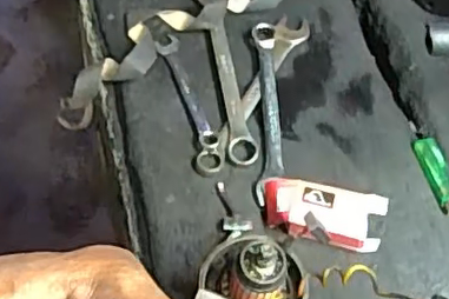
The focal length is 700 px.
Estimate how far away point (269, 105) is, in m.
0.663
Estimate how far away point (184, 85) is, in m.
0.673
